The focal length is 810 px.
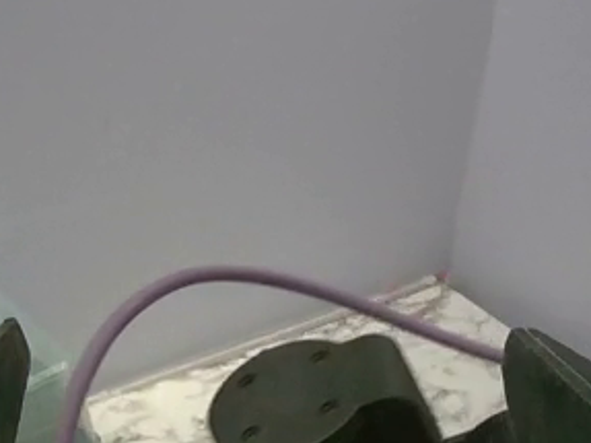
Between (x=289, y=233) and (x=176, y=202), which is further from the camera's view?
(x=289, y=233)

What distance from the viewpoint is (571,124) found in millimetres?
1010

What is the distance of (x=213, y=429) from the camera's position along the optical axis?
0.273 metres

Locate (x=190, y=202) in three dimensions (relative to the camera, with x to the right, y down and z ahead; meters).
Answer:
(-0.119, -0.020, 0.916)

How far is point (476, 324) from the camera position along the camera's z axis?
3.667ft

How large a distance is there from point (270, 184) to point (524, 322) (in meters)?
0.443

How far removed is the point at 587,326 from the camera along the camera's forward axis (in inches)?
41.64

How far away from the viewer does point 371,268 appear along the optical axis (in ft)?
3.763

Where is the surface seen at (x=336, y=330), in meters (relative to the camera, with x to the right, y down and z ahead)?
(0.055, 0.147, 1.083)

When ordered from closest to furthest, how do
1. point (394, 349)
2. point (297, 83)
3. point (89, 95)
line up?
point (394, 349) → point (89, 95) → point (297, 83)

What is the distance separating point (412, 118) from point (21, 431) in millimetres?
639

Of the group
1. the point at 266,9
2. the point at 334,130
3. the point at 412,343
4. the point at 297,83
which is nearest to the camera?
the point at 266,9

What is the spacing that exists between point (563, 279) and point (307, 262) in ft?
1.123

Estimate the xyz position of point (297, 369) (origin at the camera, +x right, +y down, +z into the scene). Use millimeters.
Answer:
(1, 52, 284)

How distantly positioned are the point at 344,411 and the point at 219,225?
2.311ft

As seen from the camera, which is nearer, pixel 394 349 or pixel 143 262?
pixel 394 349

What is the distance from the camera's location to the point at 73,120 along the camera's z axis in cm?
79.1

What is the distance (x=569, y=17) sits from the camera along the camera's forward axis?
3.209ft

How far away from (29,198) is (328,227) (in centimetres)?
40.4

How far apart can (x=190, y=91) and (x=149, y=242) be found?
17.5 centimetres

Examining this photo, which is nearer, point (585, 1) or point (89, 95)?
point (89, 95)

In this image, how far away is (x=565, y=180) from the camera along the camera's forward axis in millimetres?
1038

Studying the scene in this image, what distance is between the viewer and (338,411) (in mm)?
258
